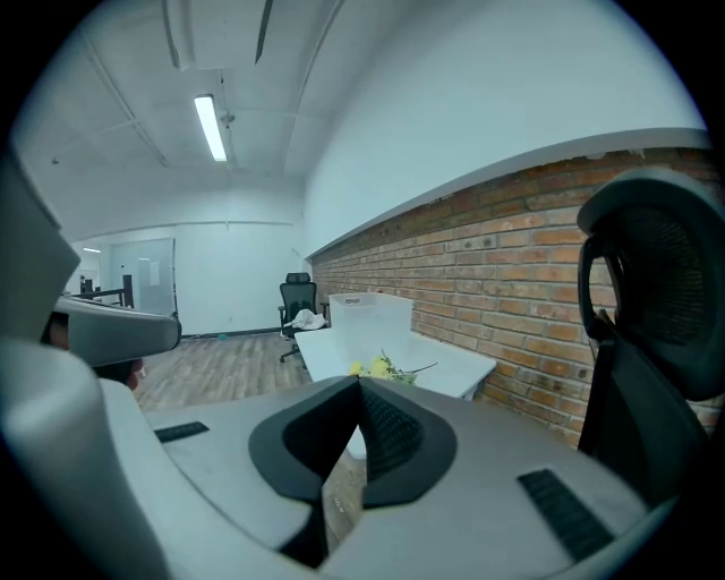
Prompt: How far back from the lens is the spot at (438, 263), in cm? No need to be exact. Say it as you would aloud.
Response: Seventy-seven centimetres.

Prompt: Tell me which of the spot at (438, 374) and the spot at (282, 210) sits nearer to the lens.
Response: The spot at (438, 374).

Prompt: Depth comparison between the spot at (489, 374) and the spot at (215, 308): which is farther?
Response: The spot at (215, 308).

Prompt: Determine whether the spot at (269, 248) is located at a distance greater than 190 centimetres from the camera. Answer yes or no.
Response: Yes.

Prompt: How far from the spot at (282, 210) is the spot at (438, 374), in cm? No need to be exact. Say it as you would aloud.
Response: Three hundred thirty-five centimetres.

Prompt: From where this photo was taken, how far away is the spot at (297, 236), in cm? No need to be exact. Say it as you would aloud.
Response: Two hundred ninety-six centimetres.

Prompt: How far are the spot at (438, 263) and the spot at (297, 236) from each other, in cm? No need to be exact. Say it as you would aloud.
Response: Two hundred eighty centimetres.

